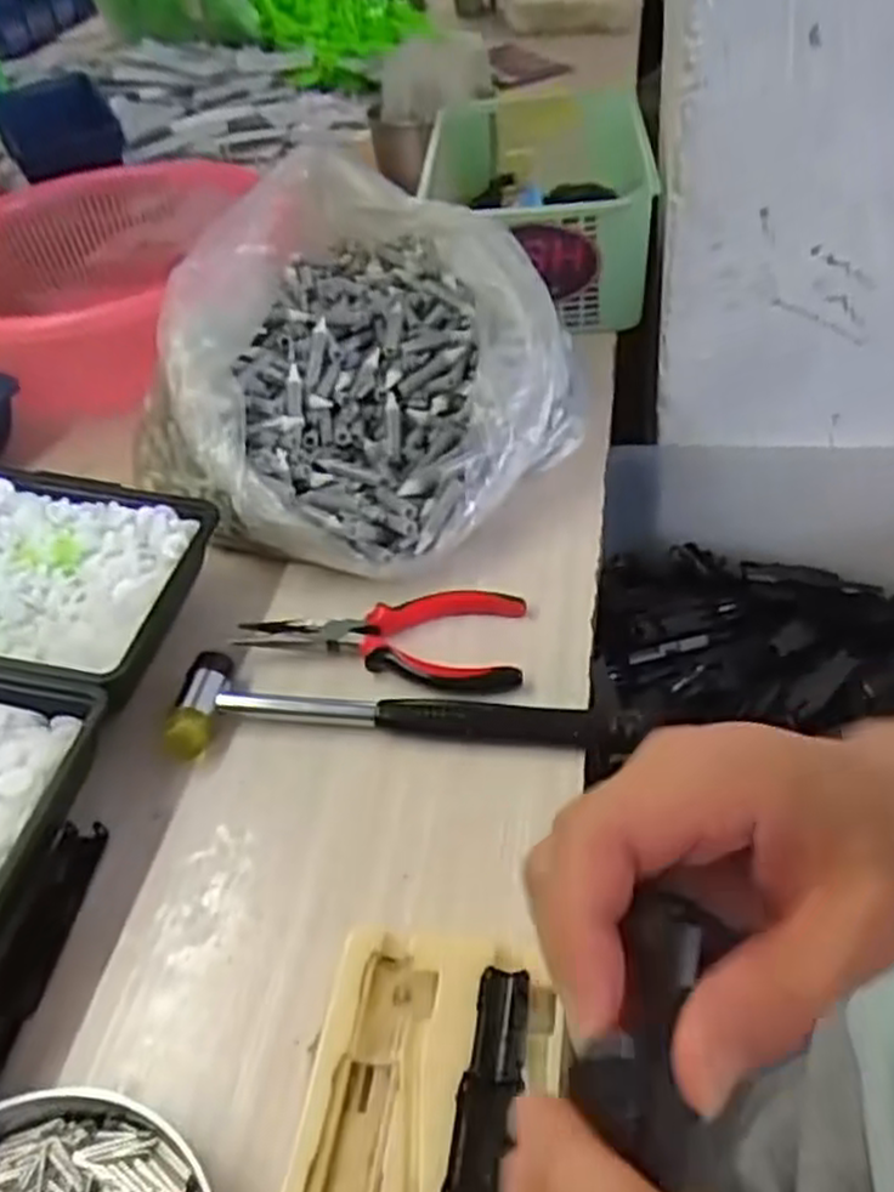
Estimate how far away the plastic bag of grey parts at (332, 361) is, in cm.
58.5
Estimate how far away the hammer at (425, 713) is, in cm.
45.5
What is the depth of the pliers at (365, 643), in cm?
49.8
